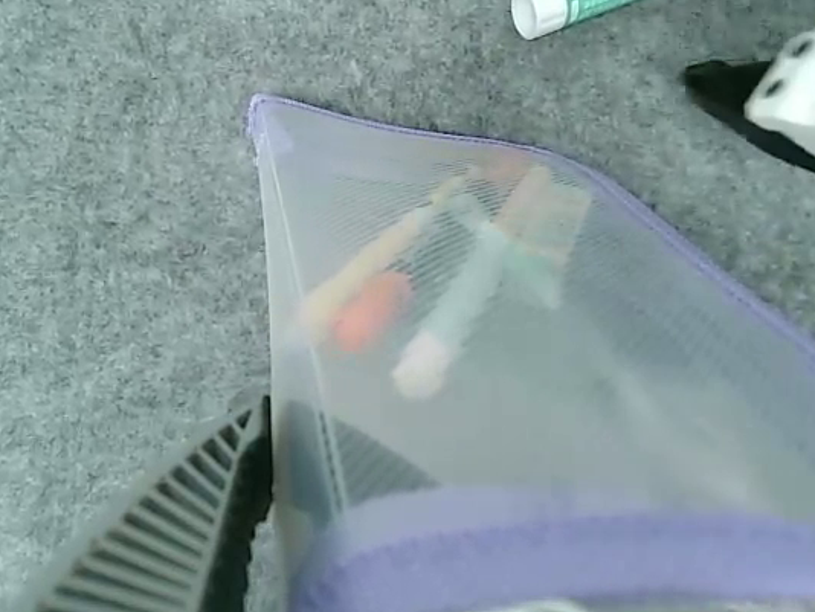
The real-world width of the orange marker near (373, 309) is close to 1.3 centimetres.
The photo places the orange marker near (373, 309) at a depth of 19.2 centimetres.
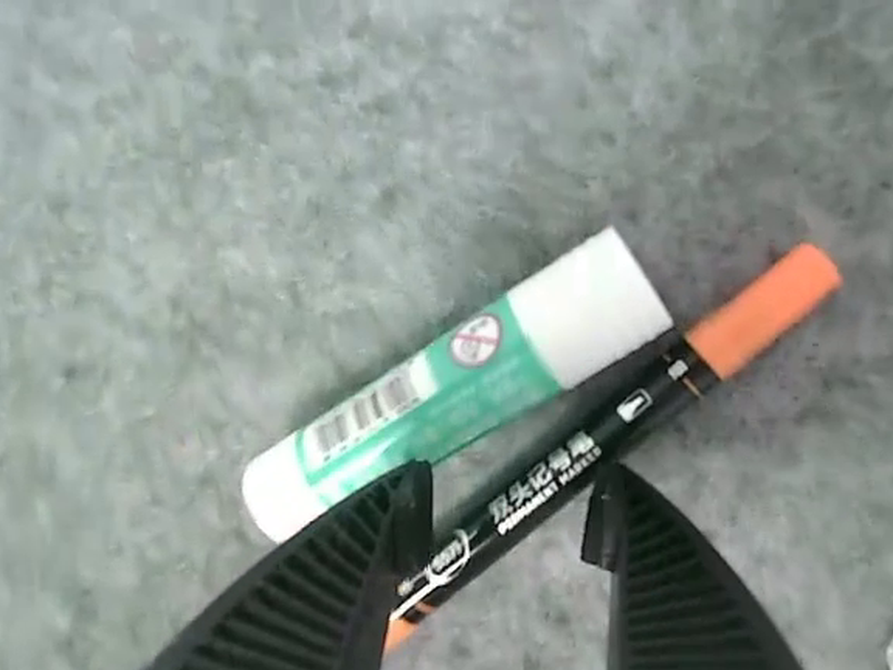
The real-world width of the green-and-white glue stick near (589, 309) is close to 1.9 centimetres.
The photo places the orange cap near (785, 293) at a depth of 11.9 centimetres.
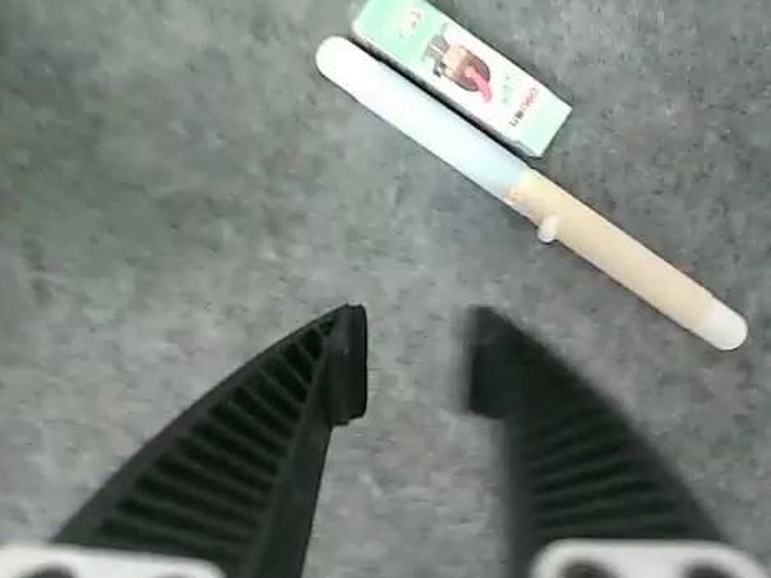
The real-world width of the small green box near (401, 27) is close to 1.8 centimetres.
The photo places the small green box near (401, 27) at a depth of 19.6 centimetres.
